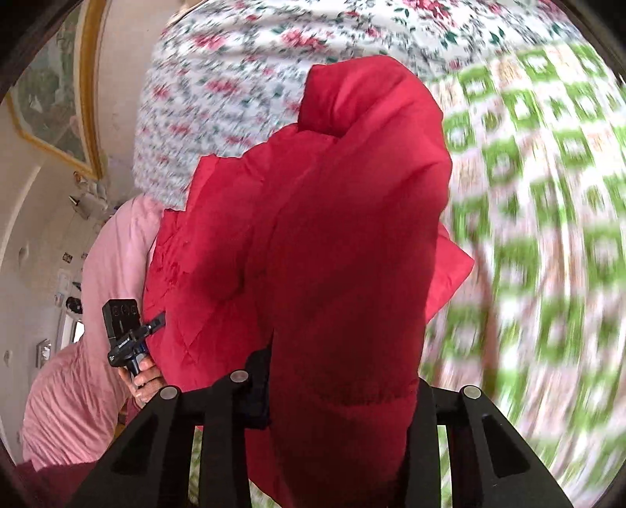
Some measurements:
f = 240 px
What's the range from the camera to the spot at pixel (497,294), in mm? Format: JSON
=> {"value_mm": 143}
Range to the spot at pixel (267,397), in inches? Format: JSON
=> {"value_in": 2.9}
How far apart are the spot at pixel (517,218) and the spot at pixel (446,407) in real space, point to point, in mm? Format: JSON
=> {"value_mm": 164}
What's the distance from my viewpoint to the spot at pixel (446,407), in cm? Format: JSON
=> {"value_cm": 6.3}
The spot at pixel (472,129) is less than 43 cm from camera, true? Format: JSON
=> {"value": true}
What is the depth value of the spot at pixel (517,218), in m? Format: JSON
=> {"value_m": 0.139}
